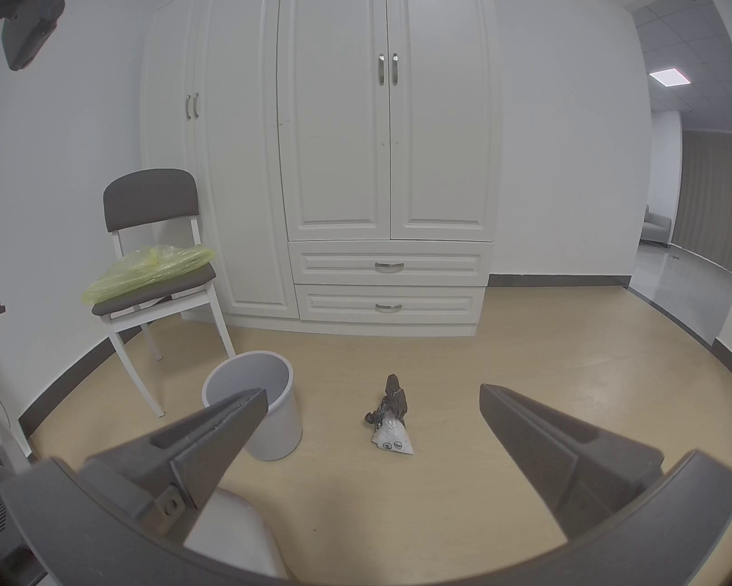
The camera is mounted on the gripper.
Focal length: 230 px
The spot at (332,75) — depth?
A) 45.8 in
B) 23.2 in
B
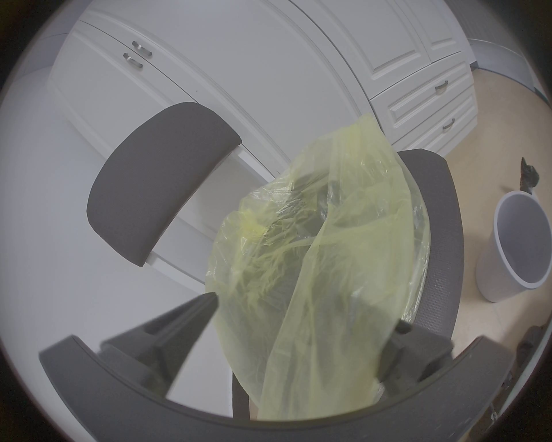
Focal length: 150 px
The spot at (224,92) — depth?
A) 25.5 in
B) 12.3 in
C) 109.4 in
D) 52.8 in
B
